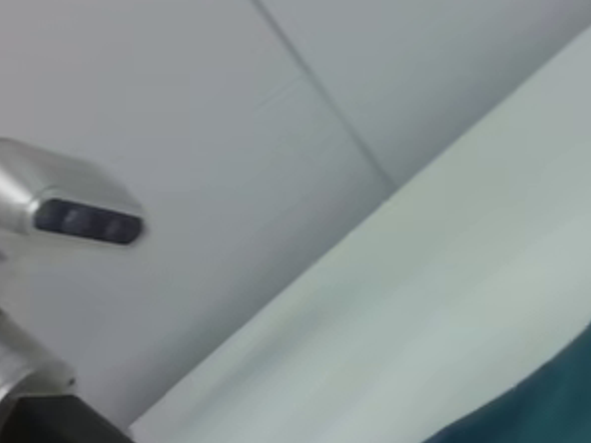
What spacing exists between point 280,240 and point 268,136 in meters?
0.081

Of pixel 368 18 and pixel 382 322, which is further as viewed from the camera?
pixel 368 18

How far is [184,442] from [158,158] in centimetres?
22.3

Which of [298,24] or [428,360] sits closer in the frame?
[428,360]

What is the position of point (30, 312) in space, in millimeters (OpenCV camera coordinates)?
(-190, 66, 894)

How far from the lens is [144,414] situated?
3.028 ft

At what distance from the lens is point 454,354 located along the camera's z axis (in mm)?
641

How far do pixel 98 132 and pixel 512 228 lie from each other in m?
0.324

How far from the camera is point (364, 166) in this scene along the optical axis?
3.108 feet

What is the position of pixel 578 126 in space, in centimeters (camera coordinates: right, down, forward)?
(18.1, -6.1, 77.1)

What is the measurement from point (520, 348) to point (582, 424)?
106 mm

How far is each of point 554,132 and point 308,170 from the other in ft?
0.714

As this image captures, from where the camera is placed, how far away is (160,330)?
92.5 cm

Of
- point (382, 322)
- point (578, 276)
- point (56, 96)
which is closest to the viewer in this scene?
point (578, 276)

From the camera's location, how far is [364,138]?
0.942 meters

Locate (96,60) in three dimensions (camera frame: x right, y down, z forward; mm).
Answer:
(-138, -112, 875)

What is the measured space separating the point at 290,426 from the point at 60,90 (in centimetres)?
31.2

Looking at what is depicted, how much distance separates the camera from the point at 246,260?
3.074 feet

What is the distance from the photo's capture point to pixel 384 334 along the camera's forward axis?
719 millimetres

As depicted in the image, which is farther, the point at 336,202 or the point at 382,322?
the point at 336,202

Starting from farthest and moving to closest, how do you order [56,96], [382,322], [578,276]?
[56,96] → [382,322] → [578,276]

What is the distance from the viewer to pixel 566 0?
3.104 ft

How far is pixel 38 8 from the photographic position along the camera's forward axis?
85.7cm
